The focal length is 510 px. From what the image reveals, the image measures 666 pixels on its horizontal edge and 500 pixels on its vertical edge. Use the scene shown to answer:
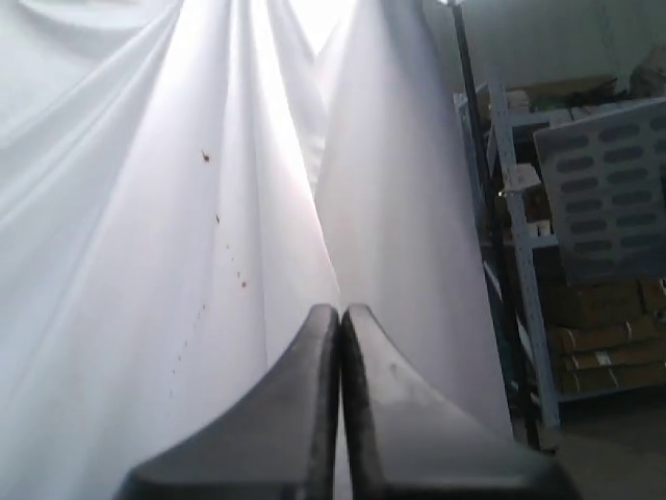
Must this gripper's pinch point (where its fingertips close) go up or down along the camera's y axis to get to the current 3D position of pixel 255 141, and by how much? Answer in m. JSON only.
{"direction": "up", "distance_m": 0.191}

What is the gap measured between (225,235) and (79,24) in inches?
16.83

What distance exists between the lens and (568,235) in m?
1.05

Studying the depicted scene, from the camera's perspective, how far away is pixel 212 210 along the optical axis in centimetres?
91.1

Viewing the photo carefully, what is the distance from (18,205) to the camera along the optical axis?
0.81m

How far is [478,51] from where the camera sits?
325.3 centimetres

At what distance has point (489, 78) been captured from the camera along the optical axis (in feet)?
10.44

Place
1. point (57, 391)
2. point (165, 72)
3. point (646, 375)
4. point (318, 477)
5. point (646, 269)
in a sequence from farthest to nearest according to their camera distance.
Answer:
1. point (646, 375)
2. point (646, 269)
3. point (165, 72)
4. point (57, 391)
5. point (318, 477)

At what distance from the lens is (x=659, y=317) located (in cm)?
307.4

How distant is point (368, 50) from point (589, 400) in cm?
317.4

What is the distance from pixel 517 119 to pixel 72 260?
9.372 ft

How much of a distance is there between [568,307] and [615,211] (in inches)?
97.21

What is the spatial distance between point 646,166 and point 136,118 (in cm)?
92.0

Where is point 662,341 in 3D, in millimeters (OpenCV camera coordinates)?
(1975, 668, 3092)

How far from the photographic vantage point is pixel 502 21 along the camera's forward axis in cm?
327.2

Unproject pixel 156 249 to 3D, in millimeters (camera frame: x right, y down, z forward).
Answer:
(-300, 35, 882)

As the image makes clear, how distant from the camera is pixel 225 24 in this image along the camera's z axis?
956 millimetres

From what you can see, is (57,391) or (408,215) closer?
(57,391)

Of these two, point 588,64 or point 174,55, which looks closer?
point 174,55

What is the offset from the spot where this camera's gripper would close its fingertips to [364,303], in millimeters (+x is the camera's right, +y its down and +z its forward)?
(62, 108, 858)

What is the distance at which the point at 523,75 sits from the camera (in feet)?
10.72

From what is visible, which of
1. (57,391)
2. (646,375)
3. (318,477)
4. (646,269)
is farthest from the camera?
(646,375)

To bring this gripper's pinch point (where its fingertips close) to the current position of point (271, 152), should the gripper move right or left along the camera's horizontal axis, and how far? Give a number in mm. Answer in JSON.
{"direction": "left", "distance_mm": 107}

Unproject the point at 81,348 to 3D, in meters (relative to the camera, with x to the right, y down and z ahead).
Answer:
(-0.401, 0.191, 0.831)

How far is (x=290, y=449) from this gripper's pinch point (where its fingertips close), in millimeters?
61

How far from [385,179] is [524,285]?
98.65 inches
